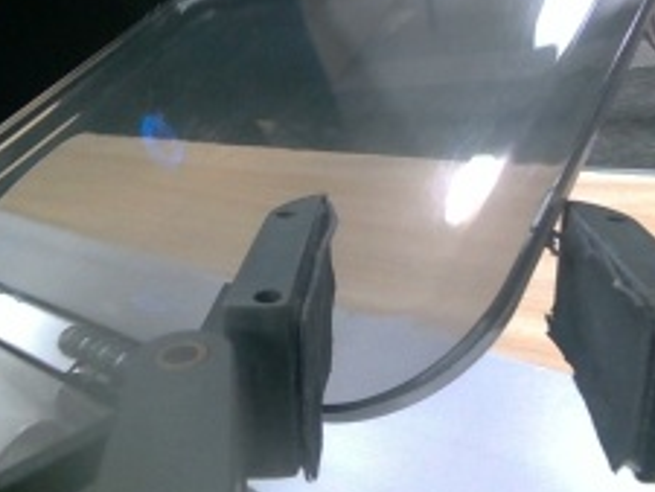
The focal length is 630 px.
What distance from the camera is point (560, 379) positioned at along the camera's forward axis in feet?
0.592

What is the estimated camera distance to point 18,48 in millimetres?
1243

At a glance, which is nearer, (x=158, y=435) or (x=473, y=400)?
(x=158, y=435)

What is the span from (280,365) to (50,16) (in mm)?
1398

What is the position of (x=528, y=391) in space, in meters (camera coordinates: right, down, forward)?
(0.059, 0.043, 0.183)

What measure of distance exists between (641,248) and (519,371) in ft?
0.372

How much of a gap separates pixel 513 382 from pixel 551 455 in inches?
1.01

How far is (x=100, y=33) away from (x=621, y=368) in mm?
1456

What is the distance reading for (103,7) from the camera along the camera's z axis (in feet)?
4.421

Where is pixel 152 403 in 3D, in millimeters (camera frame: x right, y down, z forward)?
(-17, 16, 66)

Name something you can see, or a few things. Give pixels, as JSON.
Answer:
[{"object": "lid", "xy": [356, 109]}]

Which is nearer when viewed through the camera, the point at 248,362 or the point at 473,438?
the point at 248,362

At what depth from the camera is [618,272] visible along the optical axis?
7.9 cm

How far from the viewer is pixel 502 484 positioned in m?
0.169

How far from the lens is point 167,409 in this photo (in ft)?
0.215

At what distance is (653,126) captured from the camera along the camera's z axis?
1.157 meters

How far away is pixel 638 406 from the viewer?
7.2 centimetres
